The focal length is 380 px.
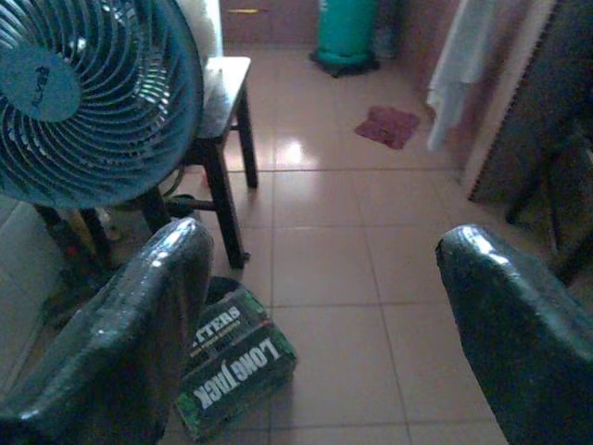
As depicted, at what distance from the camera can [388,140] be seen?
1.325m

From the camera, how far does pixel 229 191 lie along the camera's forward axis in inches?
32.36

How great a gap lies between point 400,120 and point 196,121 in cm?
119.9

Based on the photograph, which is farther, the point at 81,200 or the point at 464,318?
the point at 81,200

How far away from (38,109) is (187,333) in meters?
0.310

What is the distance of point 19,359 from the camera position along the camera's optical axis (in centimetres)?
79.9

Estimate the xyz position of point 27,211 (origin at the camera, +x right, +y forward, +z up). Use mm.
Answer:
(-594, 826, 13)

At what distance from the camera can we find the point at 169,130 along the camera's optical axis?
1.108 feet

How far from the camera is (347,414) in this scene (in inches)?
29.09

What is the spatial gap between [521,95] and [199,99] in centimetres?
85.4

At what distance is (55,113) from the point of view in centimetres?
30.9

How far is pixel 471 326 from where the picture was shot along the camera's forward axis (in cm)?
8.3

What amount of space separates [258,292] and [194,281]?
854 mm

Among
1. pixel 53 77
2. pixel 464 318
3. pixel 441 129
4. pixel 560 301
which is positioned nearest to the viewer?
pixel 560 301

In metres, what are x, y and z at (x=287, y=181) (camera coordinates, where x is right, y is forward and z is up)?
(-0.030, 1.195, 0.115)

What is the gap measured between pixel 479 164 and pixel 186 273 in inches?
44.42

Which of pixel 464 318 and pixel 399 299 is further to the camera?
pixel 399 299

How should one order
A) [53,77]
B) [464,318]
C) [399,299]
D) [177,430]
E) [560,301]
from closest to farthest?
1. [560,301]
2. [464,318]
3. [53,77]
4. [177,430]
5. [399,299]

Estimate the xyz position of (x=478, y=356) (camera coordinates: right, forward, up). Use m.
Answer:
(0.039, 0.081, -0.030)

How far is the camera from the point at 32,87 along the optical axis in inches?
11.71

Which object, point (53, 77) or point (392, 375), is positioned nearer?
point (53, 77)

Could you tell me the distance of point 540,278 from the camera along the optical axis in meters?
0.070

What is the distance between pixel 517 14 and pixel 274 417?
104.5cm
